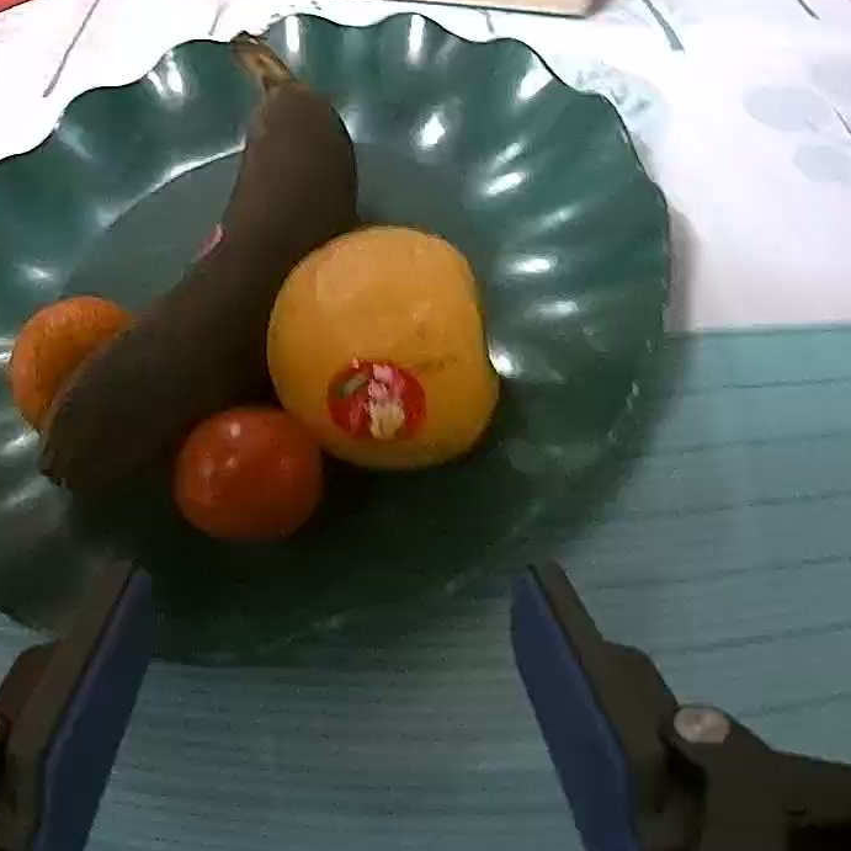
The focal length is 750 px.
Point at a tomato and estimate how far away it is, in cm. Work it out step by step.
Pixel: (250, 468)
Endpoints: (174, 473), (322, 473)
Size in the image = 322 - 174 = 148 px
Actual size: about 3.2 cm
Depth = focal length * actual size / size in the image = 750 * 3.2 / 148 = 16.2 cm
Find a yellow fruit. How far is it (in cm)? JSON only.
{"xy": [379, 362], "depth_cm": 14.9}
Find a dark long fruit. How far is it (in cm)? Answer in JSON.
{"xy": [189, 357], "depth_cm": 17.0}
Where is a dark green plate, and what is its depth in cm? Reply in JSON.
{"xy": [475, 145], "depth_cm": 23.5}
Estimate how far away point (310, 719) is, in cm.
15.5
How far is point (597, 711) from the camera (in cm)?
7.9
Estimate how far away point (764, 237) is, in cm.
20.2
